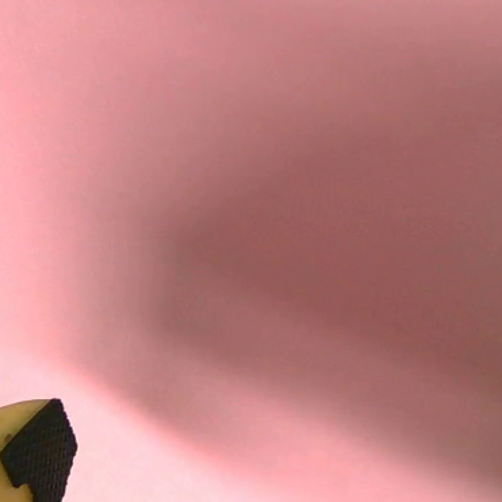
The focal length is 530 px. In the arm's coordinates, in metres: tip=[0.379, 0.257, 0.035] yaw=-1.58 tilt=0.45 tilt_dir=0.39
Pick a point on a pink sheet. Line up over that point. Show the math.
Pink sheet: pixel (256, 187)
Going straight down, the gripper lands at: (331, 385)
Error right in the picture ≈ -0.015 m
Error up in the picture ≈ 0.043 m
Picture right, in the arm's axes = (cos(yaw), sin(yaw)) = (cos(-1.58), sin(-1.58)) = (-0.009, -1.000)
Picture up, in the arm's axes = (-sin(yaw), cos(yaw)) = (1.000, -0.009)
Move = error right · picture right + error up · picture up = -0.015 · (-0.009, -1.000) + 0.043 · (1.000, -0.009) = (0.043, 0.015) m
Goal = tip + move = (0.379, 0.257) + (0.043, 0.015) = (0.422, 0.272) m
Distance to move = √(0.043² + 0.015²) = 0.046 m
Lined up to begin with (within 0.02 m)? 0.046 ≥ 0.02, so no
